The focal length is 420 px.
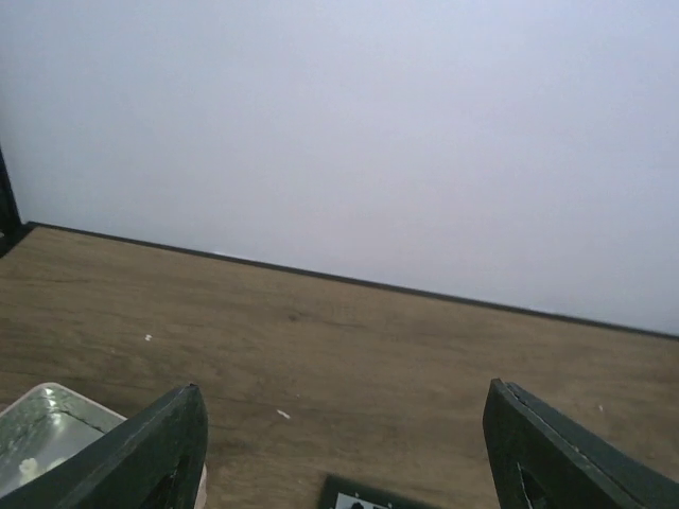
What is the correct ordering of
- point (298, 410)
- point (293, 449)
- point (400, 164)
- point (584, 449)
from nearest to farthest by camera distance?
1. point (584, 449)
2. point (293, 449)
3. point (298, 410)
4. point (400, 164)

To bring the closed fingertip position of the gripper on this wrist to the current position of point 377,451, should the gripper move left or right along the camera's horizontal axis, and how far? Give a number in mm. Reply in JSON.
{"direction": "right", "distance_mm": 34}

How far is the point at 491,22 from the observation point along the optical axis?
463mm

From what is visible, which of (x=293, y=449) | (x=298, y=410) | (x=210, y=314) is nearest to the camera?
(x=293, y=449)

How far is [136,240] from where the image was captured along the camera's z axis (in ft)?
2.075

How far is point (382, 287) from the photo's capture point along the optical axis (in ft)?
2.200

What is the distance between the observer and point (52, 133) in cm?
53.5

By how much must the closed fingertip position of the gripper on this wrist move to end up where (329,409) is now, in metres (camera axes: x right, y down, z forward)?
(-0.017, 0.134, 0.366)

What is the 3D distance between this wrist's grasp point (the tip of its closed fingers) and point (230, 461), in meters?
0.353

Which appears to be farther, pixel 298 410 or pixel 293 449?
pixel 298 410

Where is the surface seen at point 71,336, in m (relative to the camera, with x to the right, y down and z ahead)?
(-0.303, 0.088, 0.459)

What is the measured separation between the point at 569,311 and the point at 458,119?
424 millimetres

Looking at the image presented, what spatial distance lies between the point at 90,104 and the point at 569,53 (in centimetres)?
58.4

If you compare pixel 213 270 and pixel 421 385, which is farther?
pixel 213 270

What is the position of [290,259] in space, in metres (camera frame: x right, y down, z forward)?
(-0.085, 0.002, 0.659)

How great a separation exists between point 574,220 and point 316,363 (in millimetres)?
437

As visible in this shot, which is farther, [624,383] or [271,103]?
[624,383]

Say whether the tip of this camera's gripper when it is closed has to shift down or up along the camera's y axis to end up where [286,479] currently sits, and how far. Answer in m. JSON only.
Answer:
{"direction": "down", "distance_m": 0.175}

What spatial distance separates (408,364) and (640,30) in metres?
0.477

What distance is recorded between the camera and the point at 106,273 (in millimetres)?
545

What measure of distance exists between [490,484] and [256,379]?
276 millimetres

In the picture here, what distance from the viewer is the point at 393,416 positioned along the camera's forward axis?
0.473 m

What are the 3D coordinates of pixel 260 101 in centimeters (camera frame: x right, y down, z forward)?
(-10.3, -19.5, 51.4)

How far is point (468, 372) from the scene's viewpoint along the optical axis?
1.813 feet

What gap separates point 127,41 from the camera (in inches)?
18.59

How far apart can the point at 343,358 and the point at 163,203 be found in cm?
33.9

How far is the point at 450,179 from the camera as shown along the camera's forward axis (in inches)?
22.78
